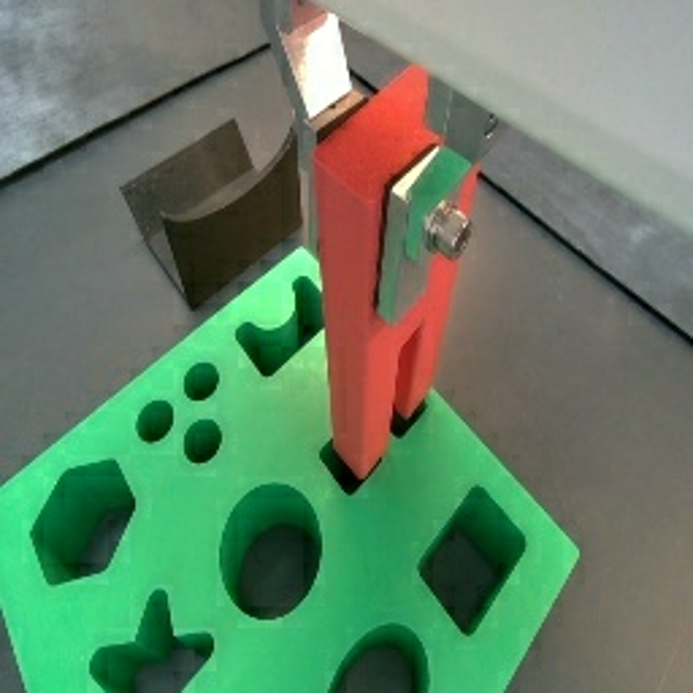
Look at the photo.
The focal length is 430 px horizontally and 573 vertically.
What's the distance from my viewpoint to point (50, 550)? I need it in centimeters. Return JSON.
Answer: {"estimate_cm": 23.6}
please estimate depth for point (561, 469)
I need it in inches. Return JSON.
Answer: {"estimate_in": 11.5}
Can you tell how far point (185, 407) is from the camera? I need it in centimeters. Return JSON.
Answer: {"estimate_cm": 25.6}
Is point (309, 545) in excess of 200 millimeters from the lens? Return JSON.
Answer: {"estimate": true}
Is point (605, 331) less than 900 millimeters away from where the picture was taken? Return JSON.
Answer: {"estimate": true}
